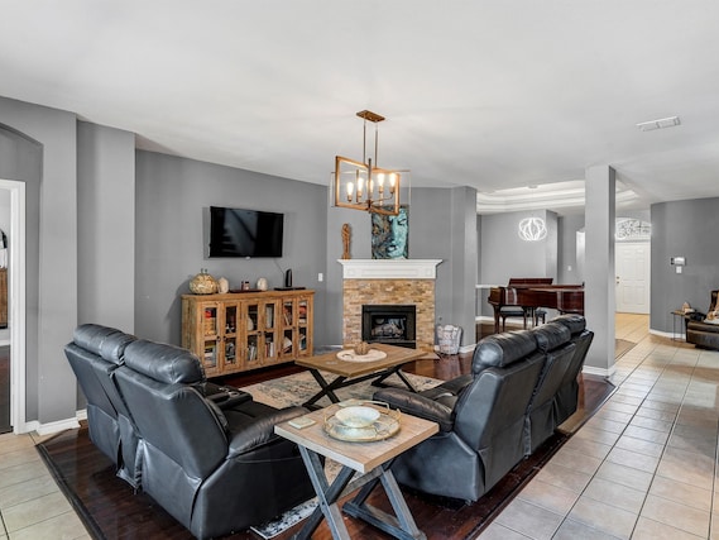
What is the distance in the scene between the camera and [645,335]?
806 centimetres

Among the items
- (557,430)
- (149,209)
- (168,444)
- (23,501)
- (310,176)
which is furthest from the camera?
(310,176)

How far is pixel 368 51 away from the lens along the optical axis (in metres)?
2.52

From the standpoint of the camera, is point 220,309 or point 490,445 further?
point 220,309

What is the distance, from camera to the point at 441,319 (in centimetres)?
664

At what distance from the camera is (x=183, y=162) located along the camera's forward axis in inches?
201

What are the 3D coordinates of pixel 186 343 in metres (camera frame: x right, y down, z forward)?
(-2.01, 0.85, 5.01)

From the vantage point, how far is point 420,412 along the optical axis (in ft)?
7.92

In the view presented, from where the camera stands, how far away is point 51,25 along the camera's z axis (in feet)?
7.67

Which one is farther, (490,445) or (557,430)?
(557,430)

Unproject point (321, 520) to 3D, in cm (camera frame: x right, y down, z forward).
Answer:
(-18, 123, 209)

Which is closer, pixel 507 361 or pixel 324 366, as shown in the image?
pixel 507 361

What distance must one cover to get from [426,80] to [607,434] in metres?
3.13

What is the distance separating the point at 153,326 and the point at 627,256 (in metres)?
11.2

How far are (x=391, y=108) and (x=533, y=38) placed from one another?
1.30m

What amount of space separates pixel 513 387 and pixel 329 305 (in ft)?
15.3

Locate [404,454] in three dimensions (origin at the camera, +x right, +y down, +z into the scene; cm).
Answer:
(28, 112, 256)

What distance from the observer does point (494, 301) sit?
26.3 feet

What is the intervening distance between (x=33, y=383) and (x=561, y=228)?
10.3 m

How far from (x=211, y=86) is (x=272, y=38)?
2.95 ft

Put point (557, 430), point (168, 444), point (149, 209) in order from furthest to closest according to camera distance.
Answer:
point (149, 209) > point (557, 430) > point (168, 444)

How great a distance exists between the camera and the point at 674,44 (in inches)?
92.9

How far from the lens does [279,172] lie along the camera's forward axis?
5870 mm
